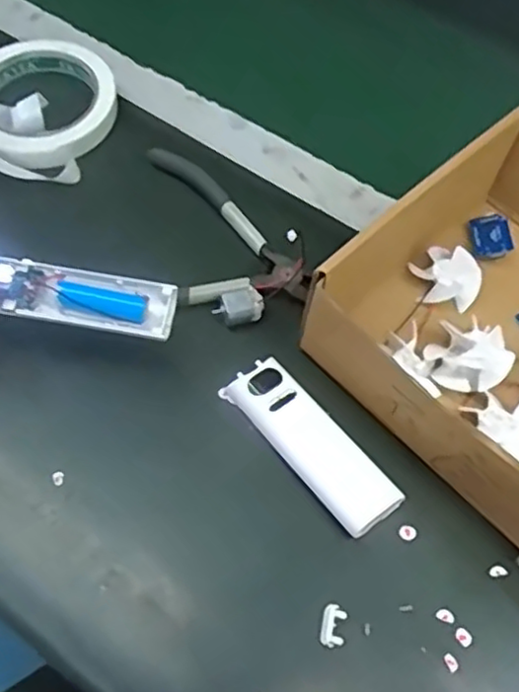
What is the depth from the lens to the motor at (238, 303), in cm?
38.9
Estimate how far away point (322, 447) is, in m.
0.349
